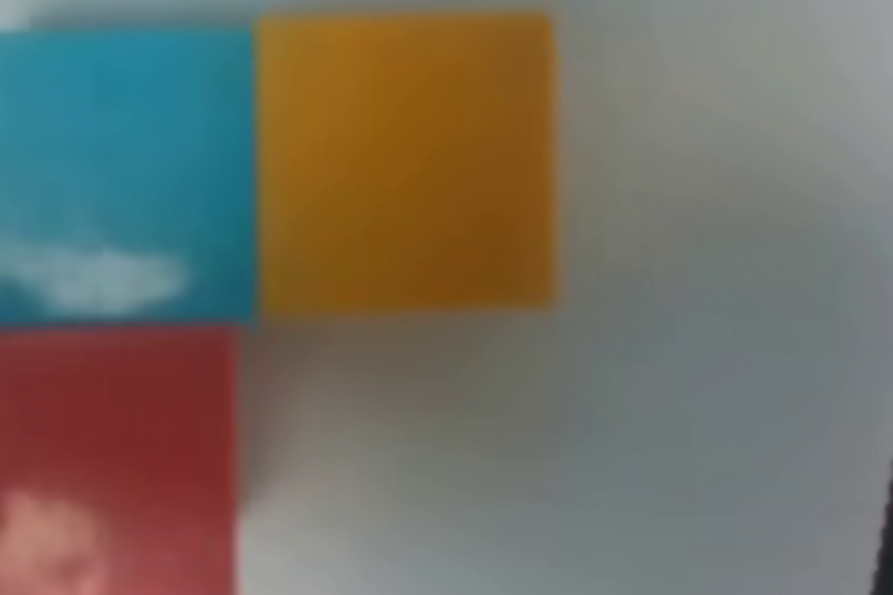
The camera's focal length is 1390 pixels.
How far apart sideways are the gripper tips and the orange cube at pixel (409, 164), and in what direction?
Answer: 20mm to the right or so.
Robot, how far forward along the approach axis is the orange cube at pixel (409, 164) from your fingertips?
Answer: That'd be 70mm.
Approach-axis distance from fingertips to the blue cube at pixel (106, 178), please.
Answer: About 70mm, forward only.
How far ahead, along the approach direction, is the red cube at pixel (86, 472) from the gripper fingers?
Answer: 52mm ahead.
